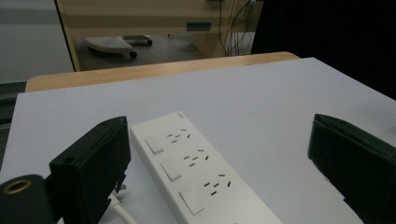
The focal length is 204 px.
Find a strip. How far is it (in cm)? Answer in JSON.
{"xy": [198, 175], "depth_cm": 24.2}
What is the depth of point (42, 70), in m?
1.288
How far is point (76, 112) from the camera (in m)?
0.331
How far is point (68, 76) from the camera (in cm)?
44.2
